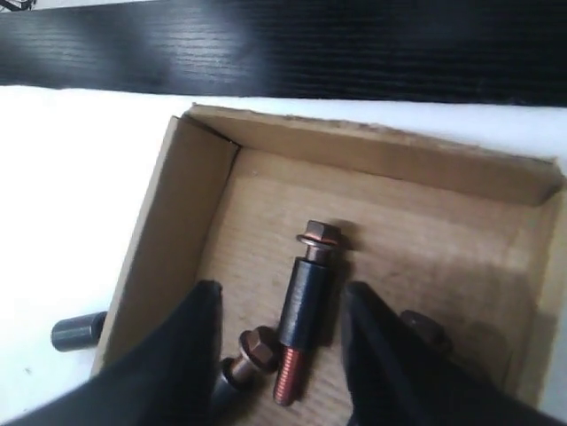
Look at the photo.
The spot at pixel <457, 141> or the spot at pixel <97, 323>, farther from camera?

spot at pixel <97, 323>

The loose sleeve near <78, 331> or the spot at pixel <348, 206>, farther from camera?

loose sleeve near <78, 331>

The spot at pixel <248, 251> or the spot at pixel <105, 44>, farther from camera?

spot at pixel <105, 44>

